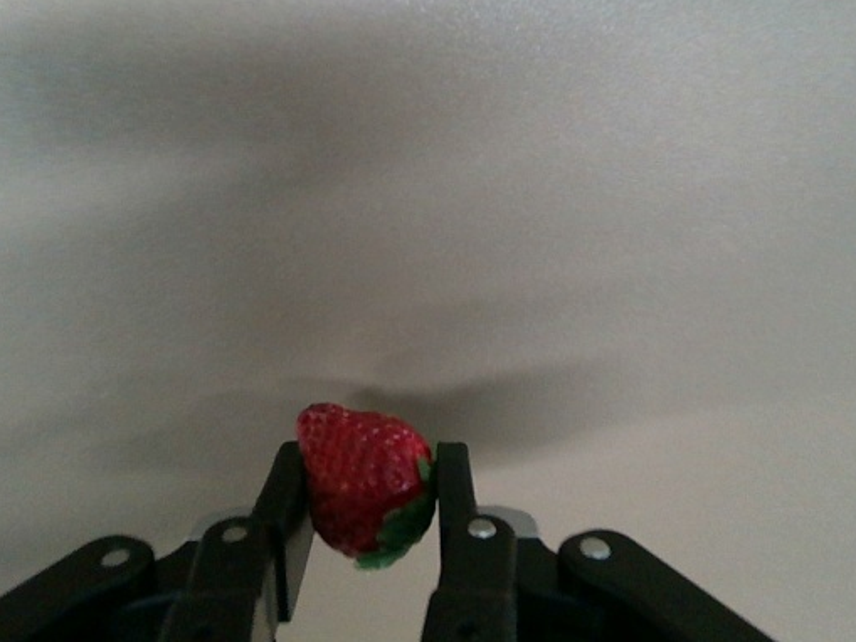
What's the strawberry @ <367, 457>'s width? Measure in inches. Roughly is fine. 1 in
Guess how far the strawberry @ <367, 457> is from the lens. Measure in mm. 132 mm
